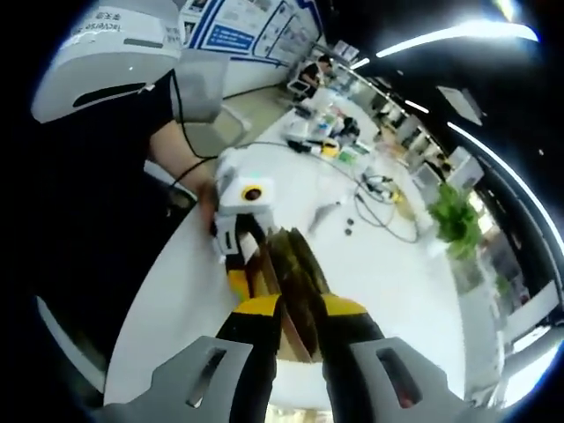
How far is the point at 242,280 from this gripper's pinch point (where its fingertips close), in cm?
11.2

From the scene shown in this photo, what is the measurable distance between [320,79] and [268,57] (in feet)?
3.92

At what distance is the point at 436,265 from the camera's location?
2.296ft

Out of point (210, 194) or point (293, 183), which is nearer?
point (210, 194)

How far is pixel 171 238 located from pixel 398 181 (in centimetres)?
124.2

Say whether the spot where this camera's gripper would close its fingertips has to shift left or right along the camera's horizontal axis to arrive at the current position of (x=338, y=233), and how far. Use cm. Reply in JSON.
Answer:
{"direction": "right", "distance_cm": 9.9}

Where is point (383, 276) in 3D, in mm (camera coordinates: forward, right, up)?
(460, 244, -181)

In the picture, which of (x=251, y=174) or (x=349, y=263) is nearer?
(x=251, y=174)

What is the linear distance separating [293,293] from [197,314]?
0.18 m

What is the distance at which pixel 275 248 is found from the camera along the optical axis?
0.17 m

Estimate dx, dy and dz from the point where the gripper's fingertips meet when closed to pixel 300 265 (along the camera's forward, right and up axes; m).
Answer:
(0.023, -0.008, 0.011)

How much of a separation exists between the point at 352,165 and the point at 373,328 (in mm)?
834

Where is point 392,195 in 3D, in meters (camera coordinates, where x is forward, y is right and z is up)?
(0.766, 0.434, 0.074)

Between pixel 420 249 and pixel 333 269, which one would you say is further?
pixel 420 249

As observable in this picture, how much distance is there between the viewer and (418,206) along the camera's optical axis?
101.6 cm

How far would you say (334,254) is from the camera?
42.2 cm

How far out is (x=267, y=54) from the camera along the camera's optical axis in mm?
2662

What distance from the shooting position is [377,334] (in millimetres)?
65

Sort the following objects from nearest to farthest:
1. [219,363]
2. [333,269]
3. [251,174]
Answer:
[219,363], [251,174], [333,269]

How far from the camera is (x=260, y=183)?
0.23 metres

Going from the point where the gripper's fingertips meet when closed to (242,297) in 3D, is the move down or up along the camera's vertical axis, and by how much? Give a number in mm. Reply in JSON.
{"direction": "down", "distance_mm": 47}

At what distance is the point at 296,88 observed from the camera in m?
3.10

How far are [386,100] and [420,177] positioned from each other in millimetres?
3398

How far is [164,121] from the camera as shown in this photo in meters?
0.28

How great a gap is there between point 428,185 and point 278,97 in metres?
3.76

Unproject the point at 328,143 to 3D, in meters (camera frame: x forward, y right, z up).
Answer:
(0.692, 0.124, 0.268)

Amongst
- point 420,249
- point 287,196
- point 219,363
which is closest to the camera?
point 219,363
